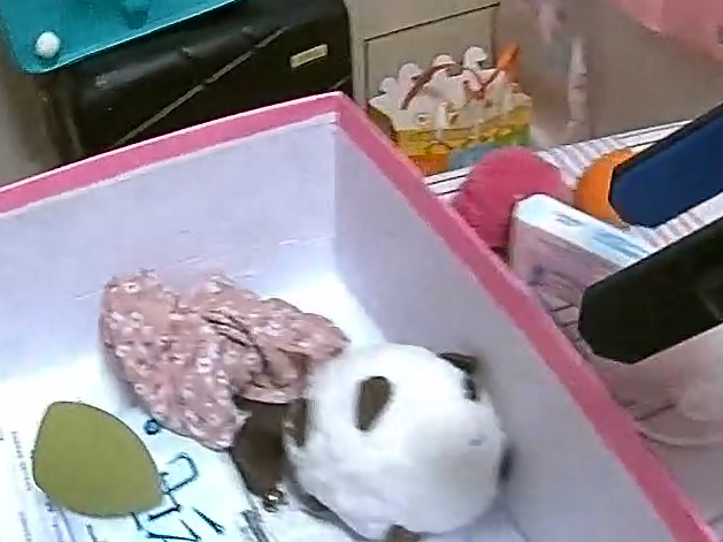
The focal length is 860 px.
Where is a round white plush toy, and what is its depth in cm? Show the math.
Location: (398, 436)
Opposite edges: (297, 482), (490, 403)
Span in the image = sqrt((490 - 297)^2 + (482 - 403)^2) = 209 px
Physical span: about 7.4 cm
Distance = focal length * physical span / span in the image = 860 * 7.4 / 209 = 30.4 cm
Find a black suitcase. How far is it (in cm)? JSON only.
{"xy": [283, 42], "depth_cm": 88.1}
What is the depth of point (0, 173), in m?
1.08
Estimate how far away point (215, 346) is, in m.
0.32
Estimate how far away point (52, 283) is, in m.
0.35
